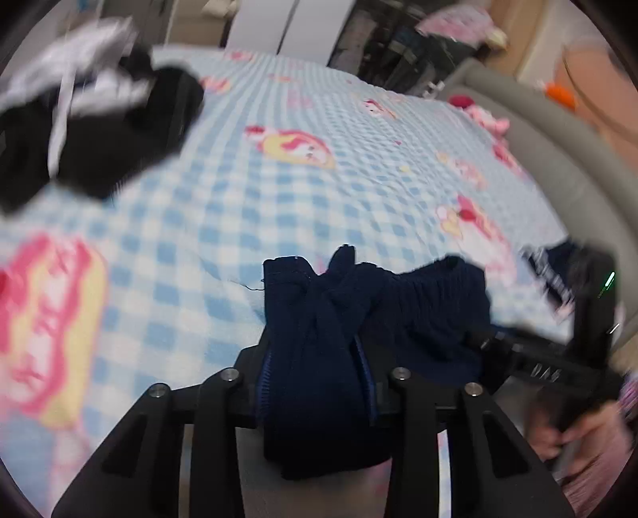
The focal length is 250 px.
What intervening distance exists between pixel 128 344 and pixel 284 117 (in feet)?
1.28

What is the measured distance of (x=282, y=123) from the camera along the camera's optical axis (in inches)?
13.07

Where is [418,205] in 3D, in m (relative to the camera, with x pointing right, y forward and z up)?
(0.133, 0.285, 0.075)

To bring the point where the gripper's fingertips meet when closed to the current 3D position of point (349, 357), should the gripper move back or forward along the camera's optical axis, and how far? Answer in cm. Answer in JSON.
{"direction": "back", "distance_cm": 3.3}

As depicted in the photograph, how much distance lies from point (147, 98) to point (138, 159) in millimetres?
92

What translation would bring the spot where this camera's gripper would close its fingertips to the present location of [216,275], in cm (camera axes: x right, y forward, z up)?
(-5.5, 0.3, 2.8)

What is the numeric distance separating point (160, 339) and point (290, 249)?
10.1 centimetres

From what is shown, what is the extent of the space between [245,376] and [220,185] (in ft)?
0.52

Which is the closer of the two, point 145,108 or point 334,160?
point 145,108

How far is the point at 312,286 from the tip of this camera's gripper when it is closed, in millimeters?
23

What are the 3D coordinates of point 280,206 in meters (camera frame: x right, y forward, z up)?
(-0.026, 0.190, 0.046)

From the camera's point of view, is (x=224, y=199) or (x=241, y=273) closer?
(x=241, y=273)

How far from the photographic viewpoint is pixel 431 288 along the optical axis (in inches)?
5.83

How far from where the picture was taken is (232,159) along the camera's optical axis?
8.56 inches

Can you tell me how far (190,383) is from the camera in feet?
0.30

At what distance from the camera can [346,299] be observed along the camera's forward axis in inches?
4.82

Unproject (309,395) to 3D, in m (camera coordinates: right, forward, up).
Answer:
(-0.001, 0.086, -0.051)

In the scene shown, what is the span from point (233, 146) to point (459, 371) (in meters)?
0.29

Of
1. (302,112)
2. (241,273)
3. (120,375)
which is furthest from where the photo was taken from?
(302,112)

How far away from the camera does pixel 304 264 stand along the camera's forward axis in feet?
0.48

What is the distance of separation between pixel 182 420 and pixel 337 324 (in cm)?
7.7

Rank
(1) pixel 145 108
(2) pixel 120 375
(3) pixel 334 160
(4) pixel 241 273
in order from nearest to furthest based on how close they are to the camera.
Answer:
(2) pixel 120 375 → (4) pixel 241 273 → (1) pixel 145 108 → (3) pixel 334 160

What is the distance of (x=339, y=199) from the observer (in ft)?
0.71

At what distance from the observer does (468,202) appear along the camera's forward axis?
0.36 metres

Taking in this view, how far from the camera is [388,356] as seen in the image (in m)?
0.09

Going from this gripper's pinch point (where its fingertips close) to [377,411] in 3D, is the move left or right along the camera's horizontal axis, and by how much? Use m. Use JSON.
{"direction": "right", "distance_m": 0.020}

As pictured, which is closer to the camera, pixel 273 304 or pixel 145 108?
pixel 273 304
